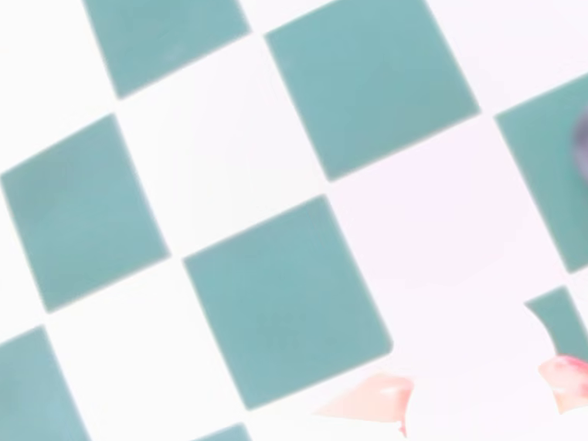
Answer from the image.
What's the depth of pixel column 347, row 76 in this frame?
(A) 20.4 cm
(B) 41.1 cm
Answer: A
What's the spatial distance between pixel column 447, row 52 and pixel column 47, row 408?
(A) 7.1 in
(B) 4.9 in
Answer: B
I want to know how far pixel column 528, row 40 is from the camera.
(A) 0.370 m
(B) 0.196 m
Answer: B
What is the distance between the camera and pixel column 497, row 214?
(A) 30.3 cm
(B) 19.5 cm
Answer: B
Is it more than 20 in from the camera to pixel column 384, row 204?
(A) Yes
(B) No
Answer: B
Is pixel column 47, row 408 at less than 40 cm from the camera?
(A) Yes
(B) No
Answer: A
